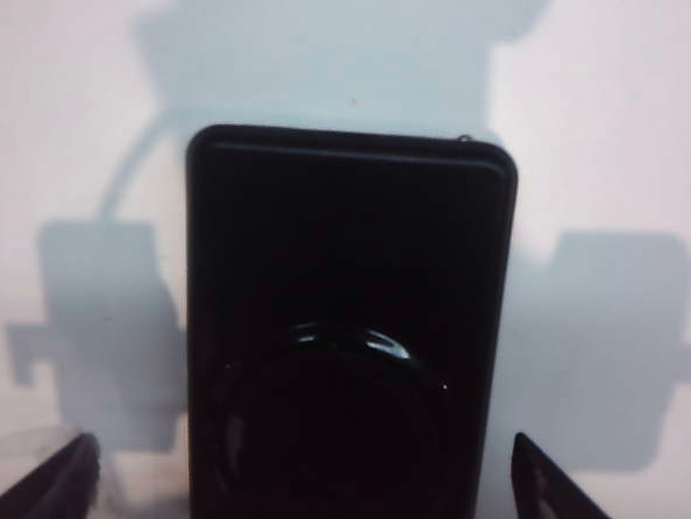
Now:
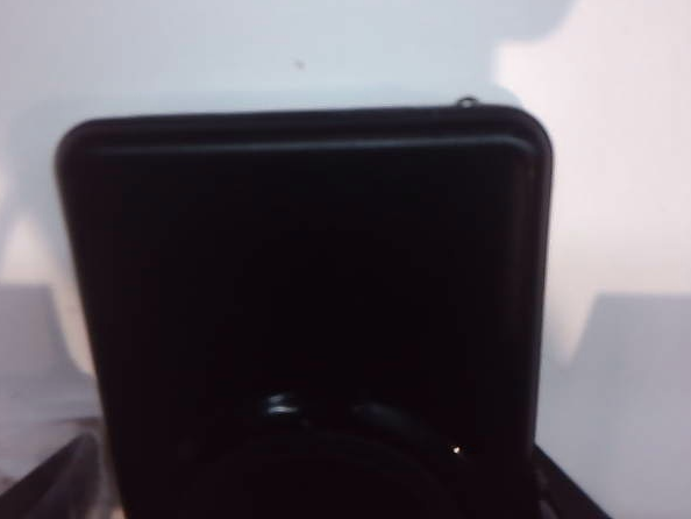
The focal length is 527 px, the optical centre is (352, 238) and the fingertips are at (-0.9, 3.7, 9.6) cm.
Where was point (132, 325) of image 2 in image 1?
[221, 263]
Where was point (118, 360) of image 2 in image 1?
[207, 287]
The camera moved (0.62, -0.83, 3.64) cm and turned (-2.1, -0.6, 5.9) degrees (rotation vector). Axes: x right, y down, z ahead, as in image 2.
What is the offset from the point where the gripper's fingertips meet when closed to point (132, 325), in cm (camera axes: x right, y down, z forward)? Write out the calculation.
Match in image 1: (221, 263)
Lens distortion: small
Without the rotation = (221, 263) rotated by (2.1, 0.6, -5.9) degrees = (229, 257)
Parallax in x = 229 - 132 = 97 px
Pixels from centre = 229 - 352 = -123 px
Depth = (focal length * move right - pixels from centre * move ahead) / parallax = (527 * 0.62 - (-123) * 3.64) / 97 = (326.74 - (-447.72)) / 97 = 774.46 / 97 = 8.0 cm
Right of the camera = (x - centre x) * depth / focal length = (132 - 352) * 8.0 / 527 = -3.3 cm
Down from the camera = (y - centre y) * depth / focal length = (325 - 238) * 8.0 / 527 = 1.3 cm
From the fingertips = (right, down, depth) - fingertips = (-3.3, 1.3, 8.0) - (-0.9, 3.7, 9.6) = (-2.4, -2.4, -1.6) cm
Between the fingers? no
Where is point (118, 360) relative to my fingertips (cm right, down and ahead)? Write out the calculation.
Match in image 1: (207, 287)
Lens distortion: small
Without the rotation = (207, 287) rotated by (2.1, 0.6, -5.9) degrees = (218, 282)
Parallax in x = 218 - 118 = 100 px
Pixels from centre = 218 - 352 = -134 px
Depth = (focal length * move right - pixels from centre * move ahead) / parallax = (527 * 0.62 - (-134) * 3.64) / 100 = (326.74 - (-487.76)) / 100 = 814.5 / 100 = 8.1 cm
Right of the camera = (x - centre x) * depth / focal length = (118 - 352) * 8.1 / 527 = -3.6 cm
Down from the camera = (y - centre y) * depth / focal length = (360 - 238) * 8.1 / 527 = 1.9 cm
From the fingertips = (right, down, depth) - fingertips = (-3.6, 1.9, 8.1) - (-0.9, 3.7, 9.6) = (-2.7, -1.8, -1.5) cm
Between the fingers? no
